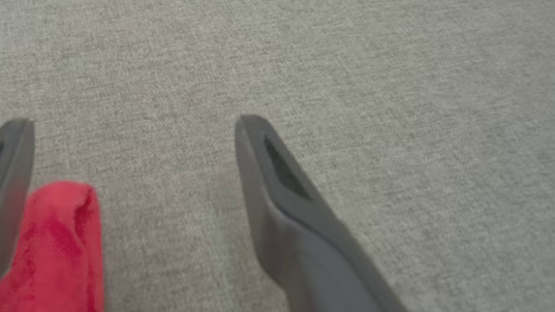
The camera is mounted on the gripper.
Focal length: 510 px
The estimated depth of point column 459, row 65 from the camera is nineteen centimetres.
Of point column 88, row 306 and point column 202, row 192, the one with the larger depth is point column 202, row 192.
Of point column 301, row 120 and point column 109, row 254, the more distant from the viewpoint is point column 301, row 120.
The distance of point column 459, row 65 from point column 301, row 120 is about six centimetres.
